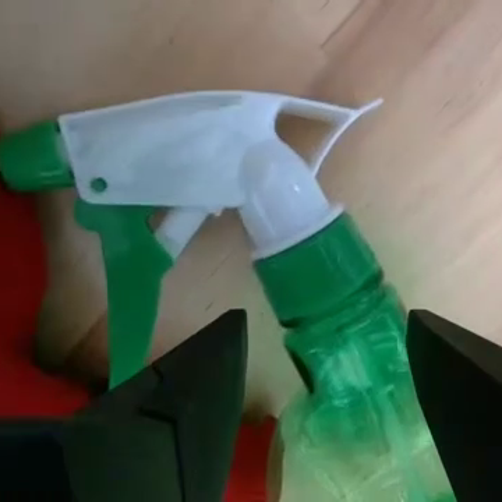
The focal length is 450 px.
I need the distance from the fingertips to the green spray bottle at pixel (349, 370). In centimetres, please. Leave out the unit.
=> 0.9
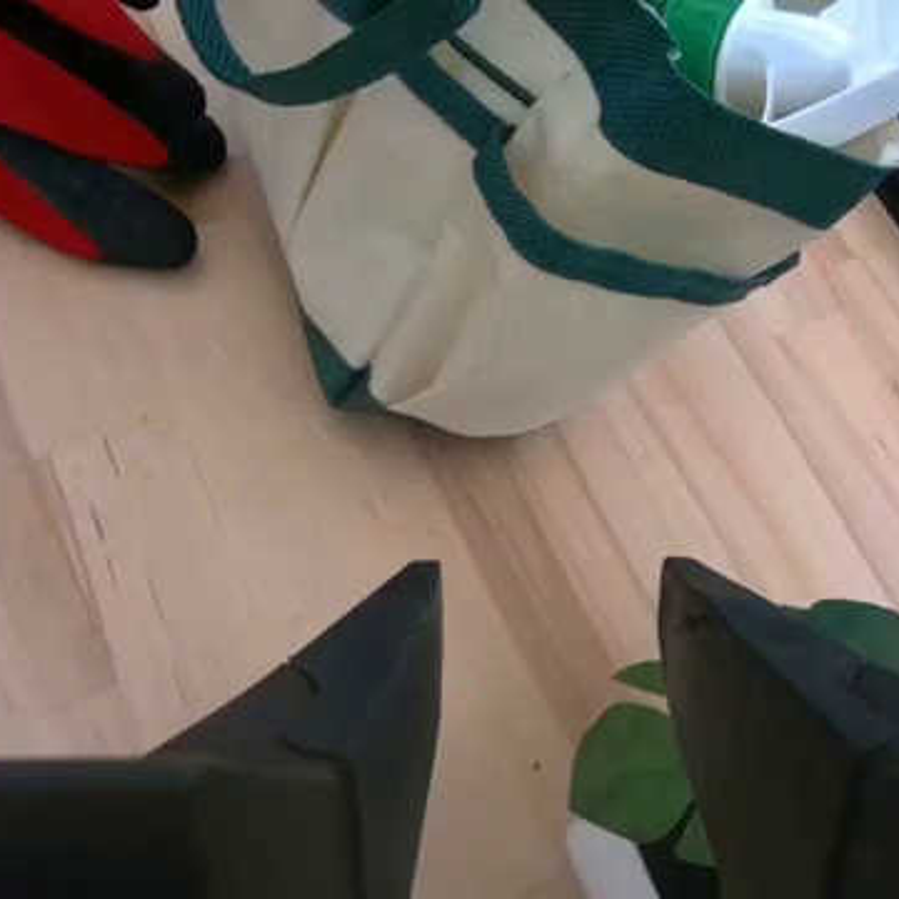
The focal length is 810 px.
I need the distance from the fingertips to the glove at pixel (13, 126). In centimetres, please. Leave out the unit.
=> 23.3
